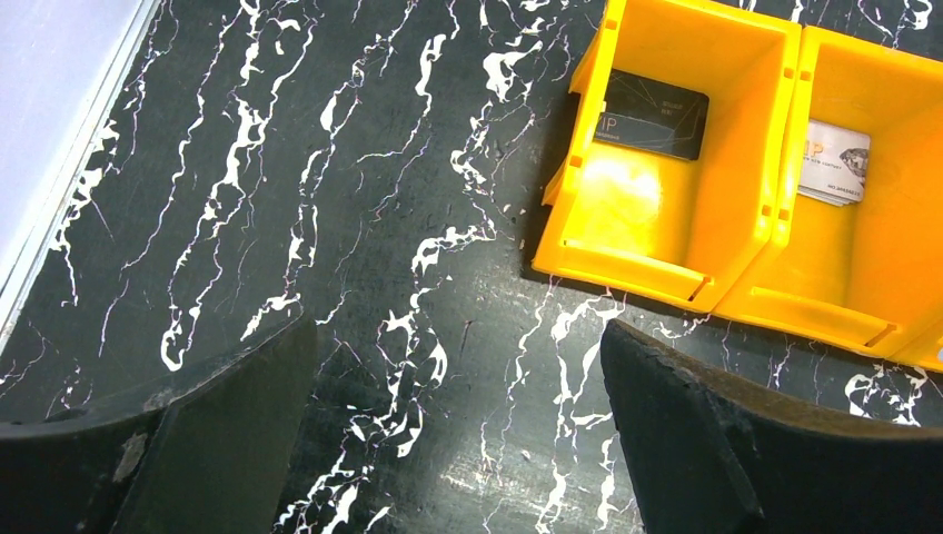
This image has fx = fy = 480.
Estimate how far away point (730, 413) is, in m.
0.08
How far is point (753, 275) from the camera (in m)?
0.28
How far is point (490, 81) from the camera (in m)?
0.36
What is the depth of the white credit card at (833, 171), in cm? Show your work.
Actual size ~ 5.8 cm
Endpoints: (829, 203), (840, 128)
Size in pixels = sqrt((840 - 829)**2 + (203 - 128)**2) = 76 px
Depth = focal length * actual size / size in pixels = 480 * 5.8 / 76 = 36.6 cm
